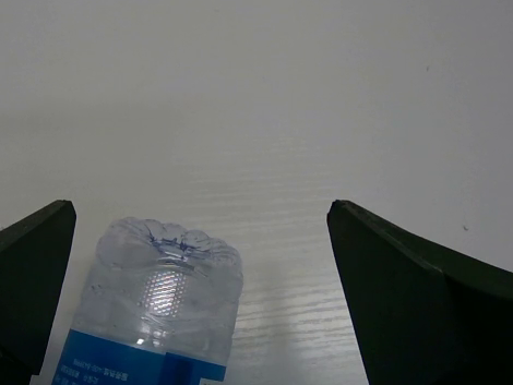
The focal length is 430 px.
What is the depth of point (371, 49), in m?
0.27
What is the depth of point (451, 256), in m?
0.09
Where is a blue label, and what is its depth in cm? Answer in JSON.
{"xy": [103, 373], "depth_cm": 13.7}
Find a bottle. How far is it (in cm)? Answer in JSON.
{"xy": [148, 344], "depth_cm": 14.3}
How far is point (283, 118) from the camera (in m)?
0.25
